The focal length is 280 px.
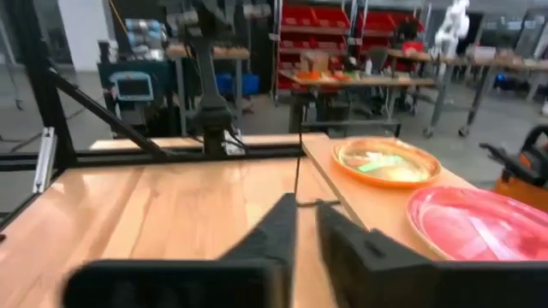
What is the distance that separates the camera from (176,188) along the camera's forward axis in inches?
24.01

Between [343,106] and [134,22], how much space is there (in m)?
2.17

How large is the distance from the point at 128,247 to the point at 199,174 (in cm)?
25.4

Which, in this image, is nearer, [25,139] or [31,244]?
[31,244]

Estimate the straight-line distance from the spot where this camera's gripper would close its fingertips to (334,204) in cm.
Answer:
49.3

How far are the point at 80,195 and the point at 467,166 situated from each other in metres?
3.07

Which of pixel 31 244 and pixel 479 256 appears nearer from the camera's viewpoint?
pixel 479 256

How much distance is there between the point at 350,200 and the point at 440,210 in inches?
3.85

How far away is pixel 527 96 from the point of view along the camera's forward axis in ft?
16.42

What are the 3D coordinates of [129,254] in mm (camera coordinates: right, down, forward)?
(-228, 155, 430)

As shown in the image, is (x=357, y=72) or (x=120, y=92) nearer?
(x=120, y=92)

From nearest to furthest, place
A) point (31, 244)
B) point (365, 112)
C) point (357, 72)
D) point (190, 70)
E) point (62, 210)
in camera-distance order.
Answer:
point (31, 244)
point (62, 210)
point (190, 70)
point (357, 72)
point (365, 112)

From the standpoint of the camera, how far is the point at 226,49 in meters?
2.58

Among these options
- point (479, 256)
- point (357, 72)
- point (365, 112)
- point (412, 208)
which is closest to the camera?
point (479, 256)

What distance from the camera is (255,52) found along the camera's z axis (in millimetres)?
4029

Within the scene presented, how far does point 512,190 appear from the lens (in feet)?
5.33

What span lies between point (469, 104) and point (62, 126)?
13.815ft

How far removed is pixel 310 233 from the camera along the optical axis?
0.50 m

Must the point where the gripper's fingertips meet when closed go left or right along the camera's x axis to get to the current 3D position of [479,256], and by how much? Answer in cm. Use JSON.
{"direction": "right", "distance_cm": 16.8}

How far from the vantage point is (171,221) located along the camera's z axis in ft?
1.66

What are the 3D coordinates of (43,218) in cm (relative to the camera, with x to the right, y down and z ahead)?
(-42.1, 11.5, 49.7)

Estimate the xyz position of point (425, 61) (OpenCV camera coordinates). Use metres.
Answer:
(1.768, -1.112, 3.248)

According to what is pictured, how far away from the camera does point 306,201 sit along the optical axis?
1.939ft

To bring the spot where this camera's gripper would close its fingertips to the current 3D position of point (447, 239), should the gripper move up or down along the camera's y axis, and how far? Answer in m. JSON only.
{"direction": "down", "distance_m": 0.063}

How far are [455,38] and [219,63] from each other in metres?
2.74

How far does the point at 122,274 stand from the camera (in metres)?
0.04

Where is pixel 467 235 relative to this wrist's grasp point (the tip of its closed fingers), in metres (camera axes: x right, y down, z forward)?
(0.181, 0.062, 0.166)
